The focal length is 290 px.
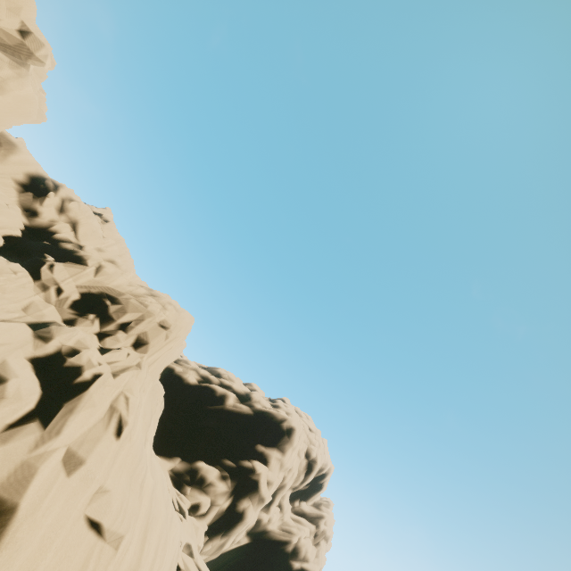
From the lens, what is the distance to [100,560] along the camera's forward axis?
881cm

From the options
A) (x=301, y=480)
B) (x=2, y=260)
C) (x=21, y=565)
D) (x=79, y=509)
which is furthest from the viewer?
(x=301, y=480)

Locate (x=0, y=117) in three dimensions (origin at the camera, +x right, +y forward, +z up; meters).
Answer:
(-23.00, 23.03, 13.57)

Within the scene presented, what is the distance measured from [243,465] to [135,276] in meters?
19.4

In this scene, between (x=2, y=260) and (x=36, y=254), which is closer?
(x=2, y=260)

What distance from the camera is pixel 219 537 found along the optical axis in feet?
76.5

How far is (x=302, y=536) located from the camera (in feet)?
99.9

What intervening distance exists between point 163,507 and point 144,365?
6906 mm

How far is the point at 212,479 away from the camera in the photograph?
22750 millimetres

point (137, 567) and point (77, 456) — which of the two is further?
point (137, 567)

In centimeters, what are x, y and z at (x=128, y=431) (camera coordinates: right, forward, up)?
(-619, 1123, -574)

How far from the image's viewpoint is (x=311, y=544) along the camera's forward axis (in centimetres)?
3159

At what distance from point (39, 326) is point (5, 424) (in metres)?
5.94

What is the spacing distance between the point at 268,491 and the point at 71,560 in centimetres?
2199

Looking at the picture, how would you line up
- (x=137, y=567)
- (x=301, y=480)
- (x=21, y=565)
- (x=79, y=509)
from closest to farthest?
1. (x=21, y=565)
2. (x=79, y=509)
3. (x=137, y=567)
4. (x=301, y=480)

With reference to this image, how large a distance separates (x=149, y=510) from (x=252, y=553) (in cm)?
2431

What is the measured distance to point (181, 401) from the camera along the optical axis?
91.3ft

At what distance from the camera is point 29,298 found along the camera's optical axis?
15.0 meters

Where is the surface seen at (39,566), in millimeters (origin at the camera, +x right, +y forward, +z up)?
(-6265, 7277, -7175)

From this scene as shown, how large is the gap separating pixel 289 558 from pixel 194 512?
1537 centimetres

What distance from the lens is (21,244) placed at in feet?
63.7

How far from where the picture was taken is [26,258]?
18.8 m
